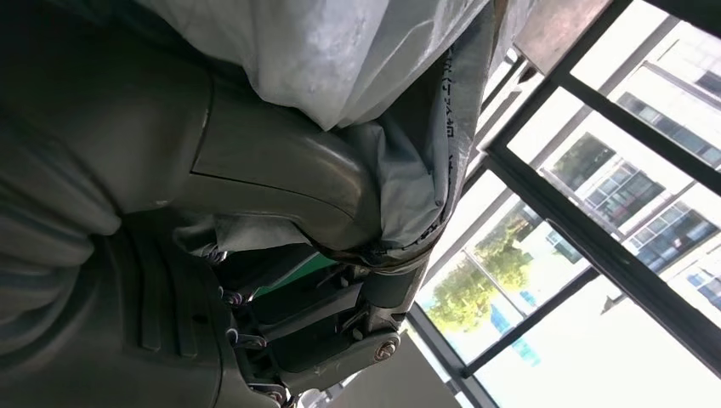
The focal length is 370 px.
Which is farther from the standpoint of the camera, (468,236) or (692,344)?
(468,236)

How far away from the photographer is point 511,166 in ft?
6.748

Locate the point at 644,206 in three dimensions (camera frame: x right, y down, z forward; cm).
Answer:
(138.1, -1.2, 176.6)

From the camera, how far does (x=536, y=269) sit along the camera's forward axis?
2031 mm

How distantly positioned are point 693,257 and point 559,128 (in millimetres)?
855

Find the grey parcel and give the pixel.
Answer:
[340, 51]

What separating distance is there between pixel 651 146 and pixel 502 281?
1.004m

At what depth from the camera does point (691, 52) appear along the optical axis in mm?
1659

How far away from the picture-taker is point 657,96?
1730 millimetres

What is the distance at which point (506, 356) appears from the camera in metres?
2.132

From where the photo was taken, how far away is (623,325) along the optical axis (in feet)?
5.886

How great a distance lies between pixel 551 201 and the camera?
76.54 inches

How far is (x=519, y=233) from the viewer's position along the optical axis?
2.081 meters

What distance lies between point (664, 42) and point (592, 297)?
1276mm

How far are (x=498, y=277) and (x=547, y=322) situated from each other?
0.345m

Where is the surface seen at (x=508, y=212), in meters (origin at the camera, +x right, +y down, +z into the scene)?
(0.853, 0.020, 2.113)
